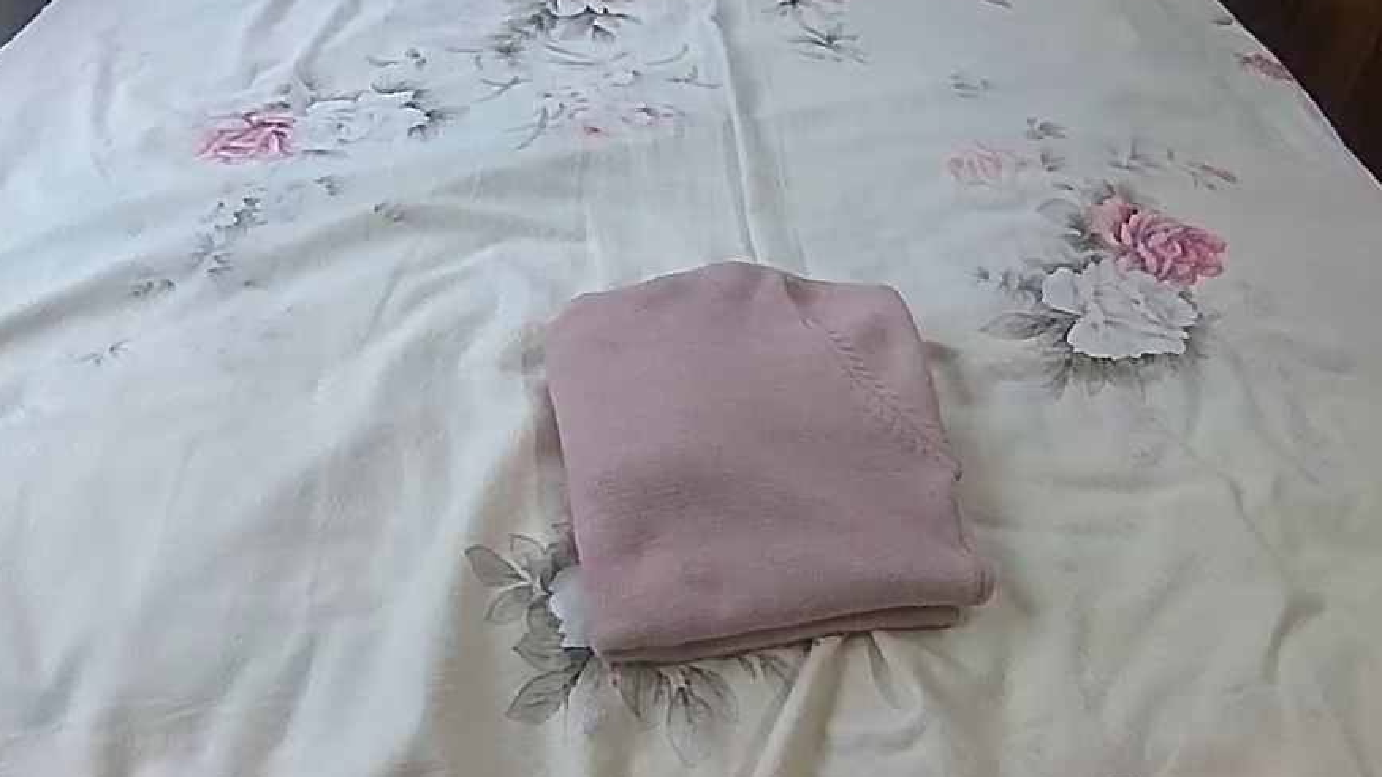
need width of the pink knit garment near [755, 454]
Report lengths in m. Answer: 0.216 metres
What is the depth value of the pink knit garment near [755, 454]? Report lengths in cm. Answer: 53.0 centimetres
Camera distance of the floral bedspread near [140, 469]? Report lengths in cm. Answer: 52.4 centimetres
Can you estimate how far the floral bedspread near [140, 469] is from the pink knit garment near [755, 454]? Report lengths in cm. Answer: 36.7 centimetres
